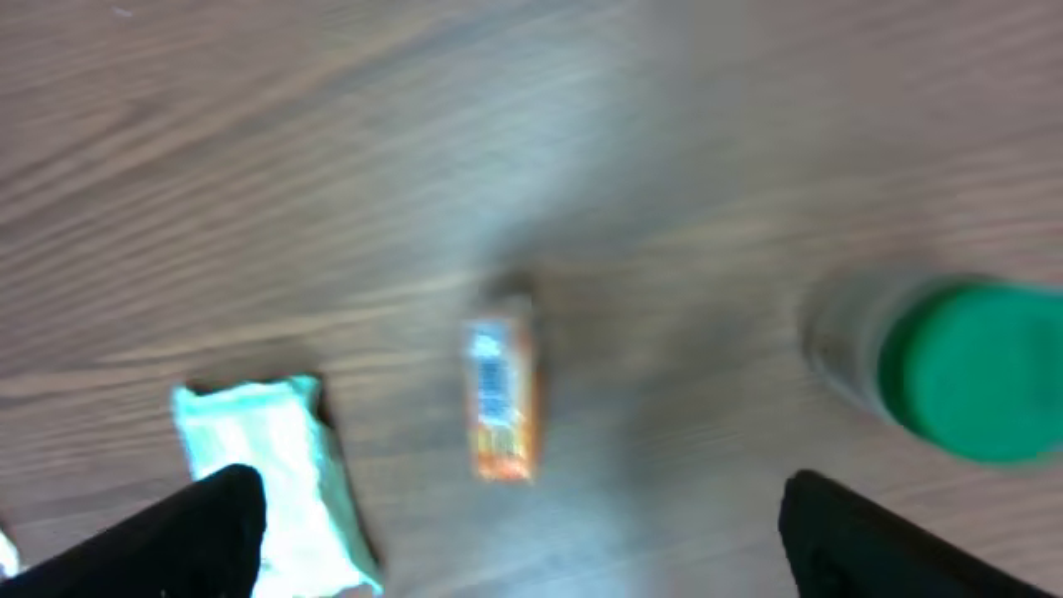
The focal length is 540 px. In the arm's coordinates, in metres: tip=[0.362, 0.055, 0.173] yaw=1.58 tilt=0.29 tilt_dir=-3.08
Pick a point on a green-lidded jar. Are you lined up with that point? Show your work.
Green-lidded jar: pixel (935, 346)
Going straight down, the gripper lands at: (534, 330)
Error right in the image ≈ 0.139 m
Error up in the image ≈ 0.006 m, ignoring height (the point only appears below the landing spot because of the viewpoint)
Image right, in the arm's axes = (cos(yaw), sin(yaw)) = (cos(1.58), sin(1.58)) = (-0.009, 1.000)
Image up, in the arm's axes = (-sin(yaw), cos(yaw)) = (-1.000, -0.009)
Move = error right · image right + error up · image up = 0.139 · (-0.009, 1.000) + 0.006 · (-1.000, -0.009) = (-0.007, 0.139) m
Target = tip + move = (0.362, 0.055) + (-0.007, 0.139) = (0.355, 0.194) m
Distance to move = √((-0.007)² + 0.139²) = 0.139 m
Lined up (within 0.02 m)? 0.139 ≥ 0.02, so no
